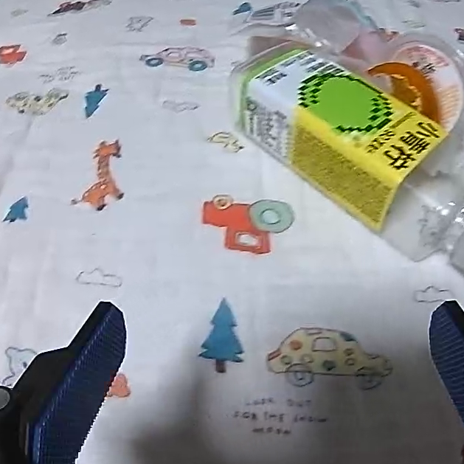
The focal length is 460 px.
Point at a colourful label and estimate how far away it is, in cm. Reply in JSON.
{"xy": [347, 136], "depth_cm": 20.5}
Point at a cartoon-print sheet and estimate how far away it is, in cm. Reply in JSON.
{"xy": [276, 462], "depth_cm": 15.0}
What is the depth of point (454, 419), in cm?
16.1
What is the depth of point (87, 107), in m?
0.280
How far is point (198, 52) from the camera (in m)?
0.325
